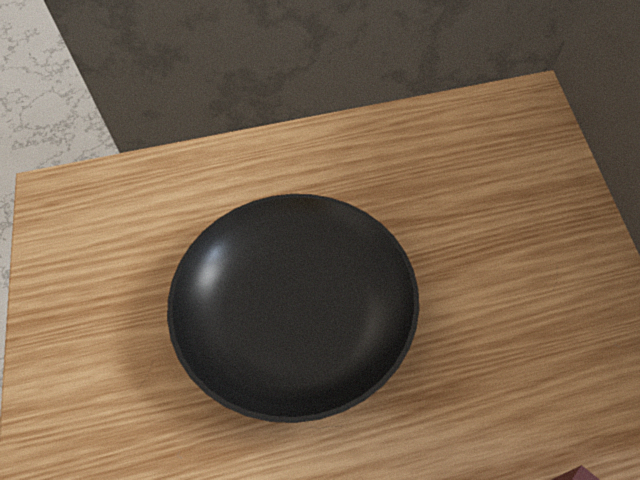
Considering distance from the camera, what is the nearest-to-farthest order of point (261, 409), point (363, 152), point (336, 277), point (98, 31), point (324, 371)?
point (261, 409) < point (324, 371) < point (336, 277) < point (363, 152) < point (98, 31)

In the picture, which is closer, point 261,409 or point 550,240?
point 261,409

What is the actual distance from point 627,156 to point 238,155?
0.263 meters

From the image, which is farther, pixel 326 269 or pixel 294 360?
pixel 326 269

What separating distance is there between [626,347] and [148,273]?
293 mm

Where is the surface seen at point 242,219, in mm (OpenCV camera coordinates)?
(-49, -13, 348)

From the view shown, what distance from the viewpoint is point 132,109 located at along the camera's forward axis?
74.7 centimetres

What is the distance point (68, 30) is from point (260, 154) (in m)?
0.379

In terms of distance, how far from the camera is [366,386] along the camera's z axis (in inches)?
11.38

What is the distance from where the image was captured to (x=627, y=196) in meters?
0.359

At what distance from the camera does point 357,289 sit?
1.109 ft

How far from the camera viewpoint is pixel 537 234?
0.362m

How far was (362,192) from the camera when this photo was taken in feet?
1.256

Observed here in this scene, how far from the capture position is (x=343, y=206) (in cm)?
34.6

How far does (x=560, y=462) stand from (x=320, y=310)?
15.2 centimetres

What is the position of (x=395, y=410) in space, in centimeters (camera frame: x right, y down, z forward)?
(4.2, 9.4, 30.3)

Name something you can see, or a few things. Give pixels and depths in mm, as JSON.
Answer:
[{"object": "bowl", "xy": [293, 308], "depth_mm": 333}]

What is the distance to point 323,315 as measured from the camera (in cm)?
33.0
